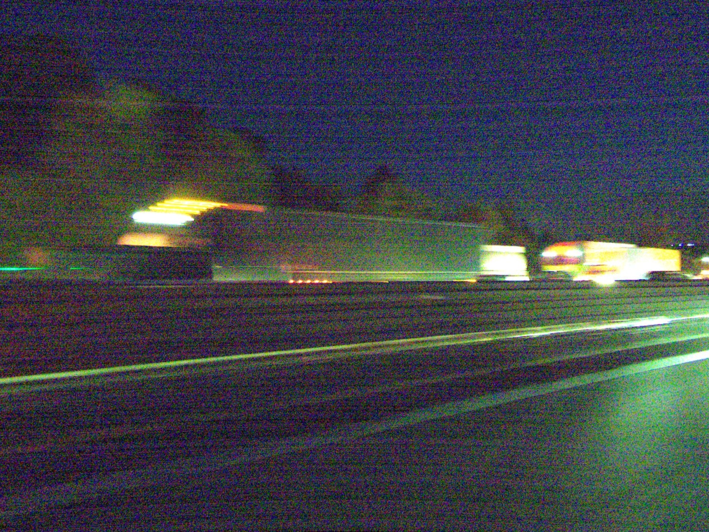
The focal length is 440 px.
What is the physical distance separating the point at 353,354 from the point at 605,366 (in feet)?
12.7

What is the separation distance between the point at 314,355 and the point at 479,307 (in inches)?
106

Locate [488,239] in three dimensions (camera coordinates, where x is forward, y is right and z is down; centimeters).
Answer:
(2372, 723, -137)

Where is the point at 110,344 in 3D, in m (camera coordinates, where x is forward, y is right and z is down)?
(4.17, -2.35, 0.73)

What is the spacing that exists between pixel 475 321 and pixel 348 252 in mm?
12172

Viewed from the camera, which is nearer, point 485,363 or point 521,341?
point 485,363

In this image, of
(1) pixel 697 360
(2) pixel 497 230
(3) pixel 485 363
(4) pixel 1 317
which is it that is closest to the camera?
(4) pixel 1 317

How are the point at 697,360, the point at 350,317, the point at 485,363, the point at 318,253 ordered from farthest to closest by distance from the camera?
the point at 318,253
the point at 697,360
the point at 485,363
the point at 350,317

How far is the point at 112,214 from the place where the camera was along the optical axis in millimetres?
26081

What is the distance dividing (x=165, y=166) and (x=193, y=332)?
25256mm

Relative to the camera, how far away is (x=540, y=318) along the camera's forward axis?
25.4ft

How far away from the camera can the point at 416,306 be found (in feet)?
20.3

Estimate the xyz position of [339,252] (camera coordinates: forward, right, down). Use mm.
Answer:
(18563, -632, -545)

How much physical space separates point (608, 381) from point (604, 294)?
3469 millimetres

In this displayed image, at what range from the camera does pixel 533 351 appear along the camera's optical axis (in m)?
7.44

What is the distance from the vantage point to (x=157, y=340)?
4.40m

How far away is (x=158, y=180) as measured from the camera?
27.5 metres

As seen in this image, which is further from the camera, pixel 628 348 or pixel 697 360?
pixel 628 348

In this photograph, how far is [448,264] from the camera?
22.0 metres

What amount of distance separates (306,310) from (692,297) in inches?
409

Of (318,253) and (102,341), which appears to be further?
(318,253)

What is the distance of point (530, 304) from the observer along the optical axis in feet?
24.7

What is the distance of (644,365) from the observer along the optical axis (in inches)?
269
